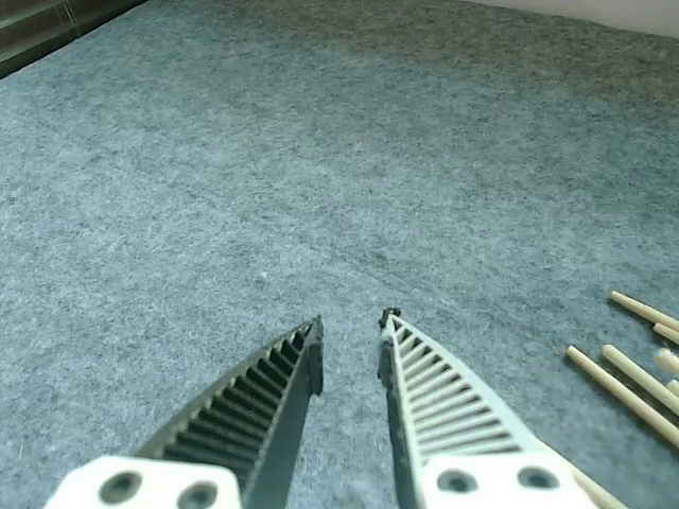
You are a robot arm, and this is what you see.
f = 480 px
Is the gap between the camera and the spot at [29, 333] smaller than 10 centimetres? Yes or no?
No.
Farther one, the spot at [39, 357] or the spot at [624, 403]?
The spot at [39, 357], by depth.
How far does the camera sit from the spot at [305, 487]?
17.9 centimetres, roughly.
Roughly how far is the spot at [594, 235] from the spot at [29, 333] in the actual scene?
My estimate is 28.3 centimetres.
depth of the spot at [437, 181]
Close to 27.9 centimetres.
